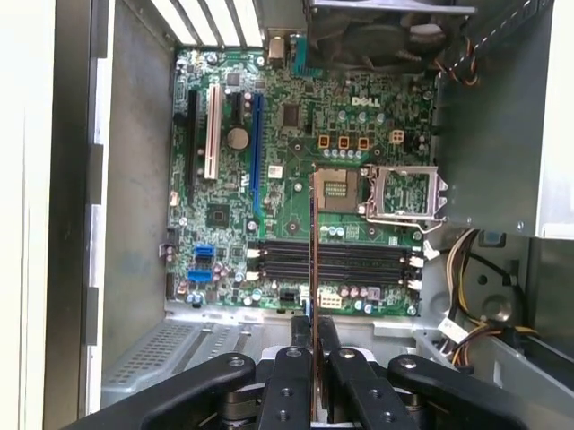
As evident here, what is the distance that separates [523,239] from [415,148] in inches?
5.61

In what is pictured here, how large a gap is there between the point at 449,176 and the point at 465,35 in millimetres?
111

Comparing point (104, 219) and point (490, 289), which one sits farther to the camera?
point (490, 289)

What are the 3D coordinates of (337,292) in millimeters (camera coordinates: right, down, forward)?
(47, 70, 335)

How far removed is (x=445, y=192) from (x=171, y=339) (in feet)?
0.890

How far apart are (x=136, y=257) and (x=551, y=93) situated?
0.298 meters

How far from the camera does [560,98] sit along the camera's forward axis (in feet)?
0.620

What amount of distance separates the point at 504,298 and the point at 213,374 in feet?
1.122

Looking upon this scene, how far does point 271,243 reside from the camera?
0.334 meters

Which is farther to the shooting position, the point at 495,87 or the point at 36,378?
the point at 495,87

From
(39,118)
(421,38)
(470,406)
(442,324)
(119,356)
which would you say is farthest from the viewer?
(442,324)

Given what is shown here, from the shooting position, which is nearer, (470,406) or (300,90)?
(470,406)

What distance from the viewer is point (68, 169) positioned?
0.597 ft

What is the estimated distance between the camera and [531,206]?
0.648 ft

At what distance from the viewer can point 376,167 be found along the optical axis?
32.7cm

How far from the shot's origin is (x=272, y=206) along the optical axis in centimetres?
33.8

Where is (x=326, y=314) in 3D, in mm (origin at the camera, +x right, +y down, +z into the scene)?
(38, 95, 351)

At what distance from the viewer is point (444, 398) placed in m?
0.093

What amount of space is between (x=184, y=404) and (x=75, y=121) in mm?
157

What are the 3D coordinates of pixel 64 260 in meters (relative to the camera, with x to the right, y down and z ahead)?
(-0.117, 0.022, 0.184)

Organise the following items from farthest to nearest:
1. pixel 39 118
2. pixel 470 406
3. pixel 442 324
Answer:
pixel 442 324
pixel 39 118
pixel 470 406

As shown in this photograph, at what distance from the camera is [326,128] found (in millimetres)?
333

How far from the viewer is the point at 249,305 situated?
34.3 cm
